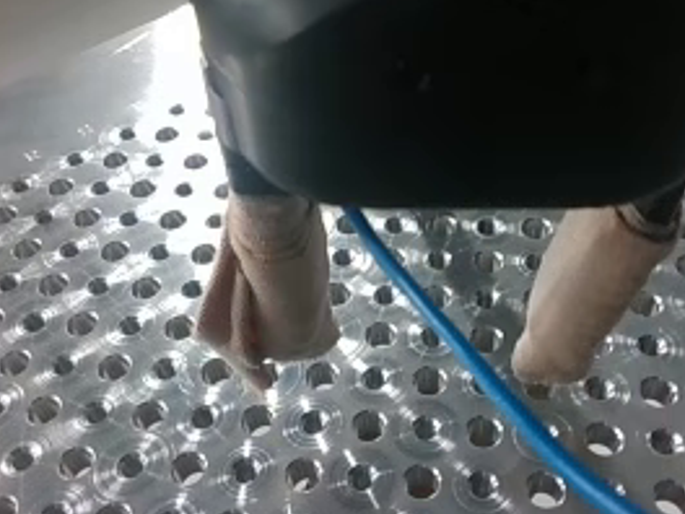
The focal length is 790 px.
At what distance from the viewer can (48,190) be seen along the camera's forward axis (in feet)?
0.886

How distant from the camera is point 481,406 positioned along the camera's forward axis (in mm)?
194

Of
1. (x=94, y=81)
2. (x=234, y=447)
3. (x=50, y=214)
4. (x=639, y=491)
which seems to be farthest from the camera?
(x=94, y=81)

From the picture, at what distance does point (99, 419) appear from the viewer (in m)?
0.206

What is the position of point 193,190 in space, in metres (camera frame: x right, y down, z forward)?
(-0.049, -0.022, 0.263)

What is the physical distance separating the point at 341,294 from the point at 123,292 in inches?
2.53

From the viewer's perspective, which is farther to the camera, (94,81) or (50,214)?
(94,81)

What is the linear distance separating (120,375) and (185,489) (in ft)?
0.138

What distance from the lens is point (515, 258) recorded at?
0.227m

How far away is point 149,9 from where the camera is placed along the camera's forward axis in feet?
1.144

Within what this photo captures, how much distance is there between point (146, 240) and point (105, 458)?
76 millimetres

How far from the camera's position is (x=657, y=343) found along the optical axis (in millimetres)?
201

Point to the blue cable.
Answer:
(507,403)

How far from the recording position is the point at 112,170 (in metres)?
0.275

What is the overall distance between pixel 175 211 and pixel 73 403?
0.073m

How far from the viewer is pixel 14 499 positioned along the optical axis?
0.192 meters

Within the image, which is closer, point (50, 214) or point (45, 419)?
point (45, 419)

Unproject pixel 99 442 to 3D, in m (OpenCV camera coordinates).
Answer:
(-0.061, 0.047, 0.200)
